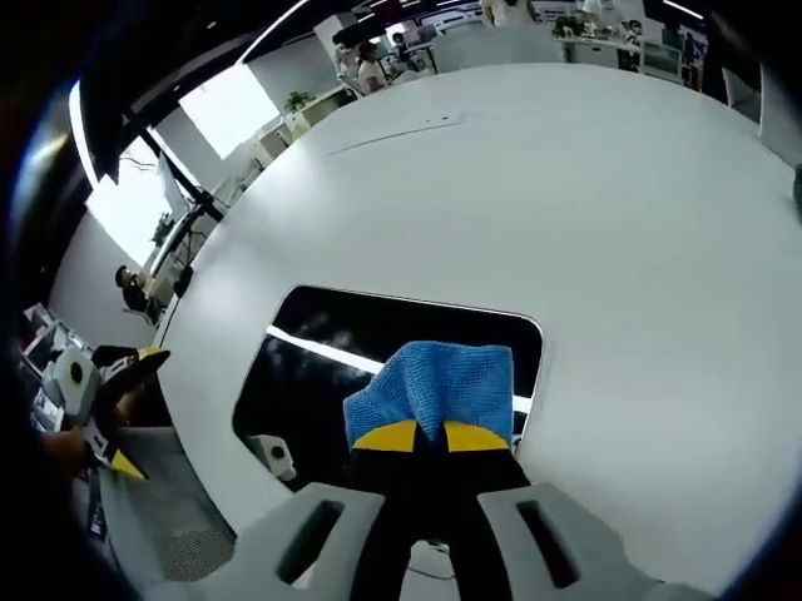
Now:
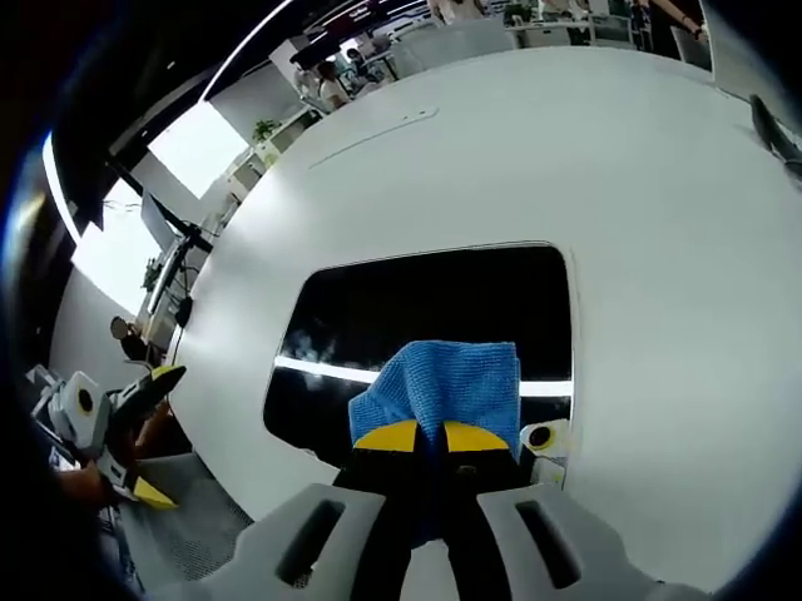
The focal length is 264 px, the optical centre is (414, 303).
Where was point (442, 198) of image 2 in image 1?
[444, 229]
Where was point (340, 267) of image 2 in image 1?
[326, 284]
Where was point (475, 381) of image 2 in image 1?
moved
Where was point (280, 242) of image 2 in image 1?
[280, 235]
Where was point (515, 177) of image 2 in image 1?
[527, 220]
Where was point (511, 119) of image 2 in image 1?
[540, 145]
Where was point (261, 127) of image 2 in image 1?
[294, 97]
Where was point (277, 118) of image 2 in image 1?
[312, 91]
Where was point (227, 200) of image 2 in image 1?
[250, 165]
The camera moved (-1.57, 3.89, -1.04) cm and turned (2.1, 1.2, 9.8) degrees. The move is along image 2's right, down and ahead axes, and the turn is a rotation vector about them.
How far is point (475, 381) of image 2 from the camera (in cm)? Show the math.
Same point in image 1: it moved, so can't triangulate
Depth ~ 10.8 cm
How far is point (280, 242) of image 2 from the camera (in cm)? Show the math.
Same point in image 1: (280, 235)
Lens distortion: too large to triangulate
Depth ~ 34.2 cm
